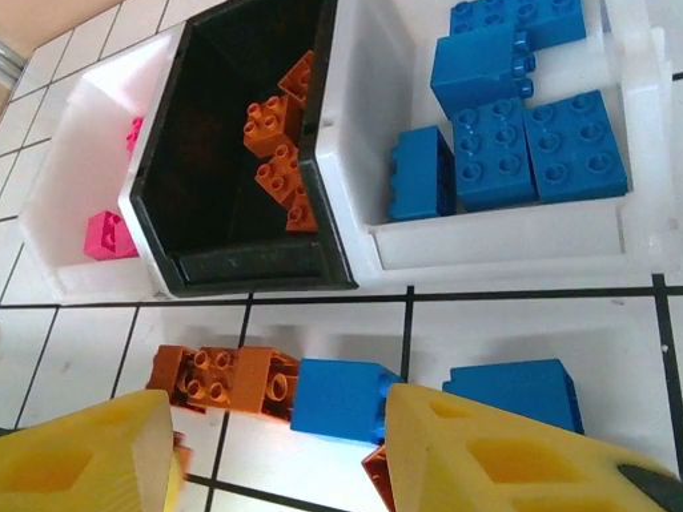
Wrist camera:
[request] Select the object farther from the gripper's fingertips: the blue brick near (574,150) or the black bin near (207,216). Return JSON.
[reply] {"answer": "black bin"}
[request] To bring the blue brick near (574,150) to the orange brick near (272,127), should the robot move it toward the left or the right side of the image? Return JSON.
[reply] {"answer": "left"}
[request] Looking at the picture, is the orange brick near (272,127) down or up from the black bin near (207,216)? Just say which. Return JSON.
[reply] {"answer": "up"}
